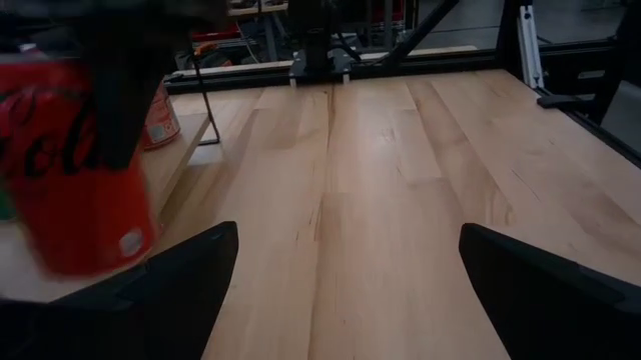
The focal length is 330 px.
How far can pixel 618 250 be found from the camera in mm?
261

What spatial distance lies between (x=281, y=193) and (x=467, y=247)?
277 millimetres

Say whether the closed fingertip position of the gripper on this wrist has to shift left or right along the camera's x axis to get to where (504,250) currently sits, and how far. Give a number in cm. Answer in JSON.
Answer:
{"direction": "right", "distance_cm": 3.8}

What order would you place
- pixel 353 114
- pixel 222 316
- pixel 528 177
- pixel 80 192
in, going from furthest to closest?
pixel 353 114 → pixel 528 177 → pixel 222 316 → pixel 80 192

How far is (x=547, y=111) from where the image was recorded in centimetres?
47.0

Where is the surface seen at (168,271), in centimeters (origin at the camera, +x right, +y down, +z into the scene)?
(-3.3, 1.9, 7.0)

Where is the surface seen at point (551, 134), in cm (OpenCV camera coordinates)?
(29.6, -6.3, 41.6)

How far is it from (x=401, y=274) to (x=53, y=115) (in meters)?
0.244

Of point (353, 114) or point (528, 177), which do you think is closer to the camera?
point (528, 177)

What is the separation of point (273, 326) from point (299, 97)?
45.8 centimetres

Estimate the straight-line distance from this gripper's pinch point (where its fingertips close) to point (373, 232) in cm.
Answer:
19.9

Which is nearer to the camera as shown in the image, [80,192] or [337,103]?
[80,192]

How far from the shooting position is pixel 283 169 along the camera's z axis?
16.00 inches

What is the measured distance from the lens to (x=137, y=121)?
0.567 ft

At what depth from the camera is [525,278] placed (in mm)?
78

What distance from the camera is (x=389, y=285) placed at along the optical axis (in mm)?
254

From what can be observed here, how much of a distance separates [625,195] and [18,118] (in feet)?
1.533

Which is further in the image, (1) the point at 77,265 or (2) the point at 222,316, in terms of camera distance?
(2) the point at 222,316

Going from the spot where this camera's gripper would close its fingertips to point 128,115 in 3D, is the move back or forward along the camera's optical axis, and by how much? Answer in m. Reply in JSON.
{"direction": "forward", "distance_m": 0.056}

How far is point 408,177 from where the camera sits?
0.369 m

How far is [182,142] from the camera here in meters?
0.392

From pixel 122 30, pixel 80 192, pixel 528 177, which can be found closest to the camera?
pixel 122 30

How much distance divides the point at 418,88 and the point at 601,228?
1.252 ft

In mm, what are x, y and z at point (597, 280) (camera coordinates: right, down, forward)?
(57, 20, 67)

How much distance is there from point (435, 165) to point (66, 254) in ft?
1.144

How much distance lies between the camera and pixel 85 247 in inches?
7.29

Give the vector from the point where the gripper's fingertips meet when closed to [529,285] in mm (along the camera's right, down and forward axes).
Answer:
(39, 5, -33)
